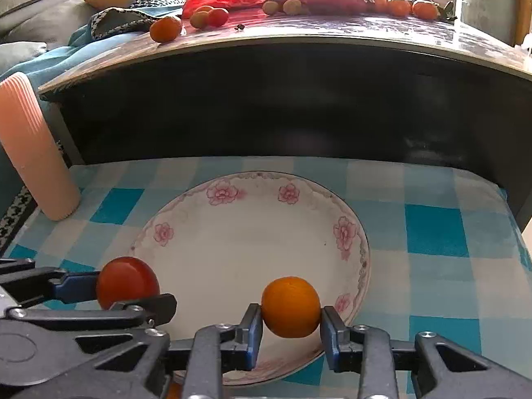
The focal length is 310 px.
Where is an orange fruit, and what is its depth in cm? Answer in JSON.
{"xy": [290, 302], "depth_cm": 13.2}
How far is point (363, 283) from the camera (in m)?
0.185
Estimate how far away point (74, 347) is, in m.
0.080
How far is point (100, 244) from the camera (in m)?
0.278
